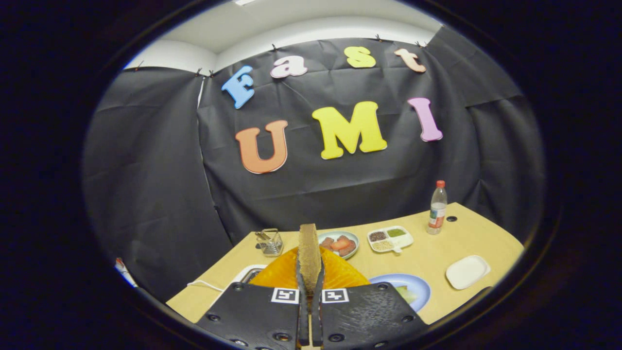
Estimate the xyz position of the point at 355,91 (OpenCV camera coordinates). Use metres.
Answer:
(0.228, -0.560, 0.734)

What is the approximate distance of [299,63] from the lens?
0.725 m

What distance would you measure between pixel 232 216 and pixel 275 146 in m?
0.597

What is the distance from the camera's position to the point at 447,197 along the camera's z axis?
2.404 ft

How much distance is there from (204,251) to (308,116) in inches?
43.98

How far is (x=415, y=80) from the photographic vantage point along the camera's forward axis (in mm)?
627

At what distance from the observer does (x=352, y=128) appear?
30.70 inches

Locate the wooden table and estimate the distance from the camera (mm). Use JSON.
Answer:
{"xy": [437, 248], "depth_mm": 353}

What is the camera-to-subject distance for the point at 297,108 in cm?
79.8

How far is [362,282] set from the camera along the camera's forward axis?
2.84 inches

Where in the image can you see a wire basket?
[269,241]

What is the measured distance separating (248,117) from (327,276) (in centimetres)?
99.3

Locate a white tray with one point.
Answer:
(467,271)

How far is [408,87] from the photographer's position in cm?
65.9

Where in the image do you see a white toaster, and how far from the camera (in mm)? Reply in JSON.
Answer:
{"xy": [250, 274], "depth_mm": 233}

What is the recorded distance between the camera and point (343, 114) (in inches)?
30.41

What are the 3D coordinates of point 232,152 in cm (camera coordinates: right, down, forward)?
(-51.5, -18.2, 85.6)

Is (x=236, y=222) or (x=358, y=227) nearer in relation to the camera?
(x=358, y=227)

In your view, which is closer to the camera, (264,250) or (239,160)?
(264,250)

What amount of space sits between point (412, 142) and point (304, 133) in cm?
60.2

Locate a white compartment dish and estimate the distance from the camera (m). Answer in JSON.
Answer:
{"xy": [389, 238], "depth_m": 0.509}

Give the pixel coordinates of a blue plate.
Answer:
(419, 285)

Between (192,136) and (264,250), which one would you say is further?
(192,136)
